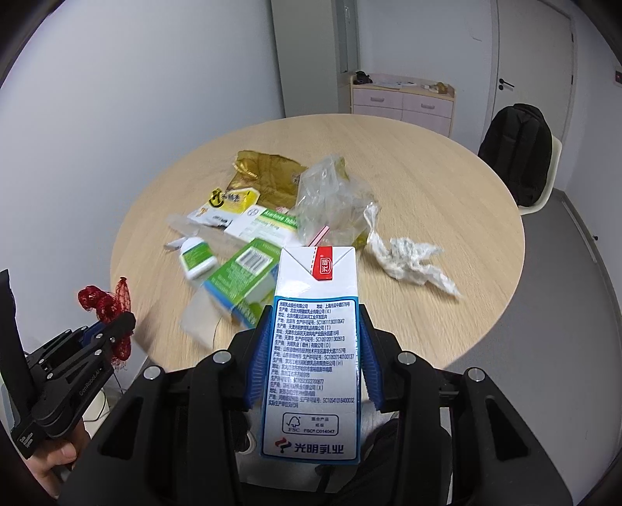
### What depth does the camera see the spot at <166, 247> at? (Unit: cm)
29.9cm.

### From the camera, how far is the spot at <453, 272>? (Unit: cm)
23.6cm.

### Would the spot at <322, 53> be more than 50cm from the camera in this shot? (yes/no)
Yes.

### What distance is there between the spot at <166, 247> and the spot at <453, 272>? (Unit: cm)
37.7cm.

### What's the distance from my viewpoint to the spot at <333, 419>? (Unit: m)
0.074m.

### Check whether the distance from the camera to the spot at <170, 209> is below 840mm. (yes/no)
Yes.

